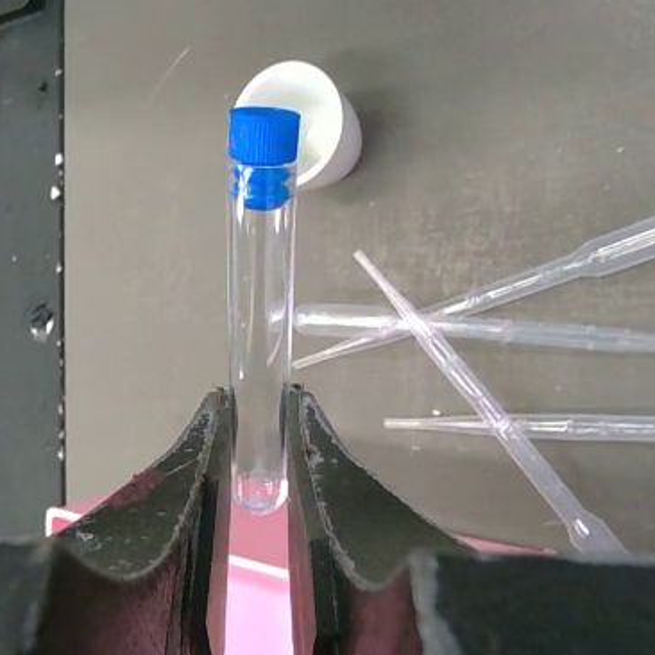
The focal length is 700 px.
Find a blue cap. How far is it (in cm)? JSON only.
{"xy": [263, 131], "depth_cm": 12.0}
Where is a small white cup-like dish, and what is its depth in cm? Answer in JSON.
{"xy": [299, 86], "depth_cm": 25.1}
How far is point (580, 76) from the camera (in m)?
0.233
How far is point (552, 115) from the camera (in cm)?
23.8
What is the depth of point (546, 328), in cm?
23.9
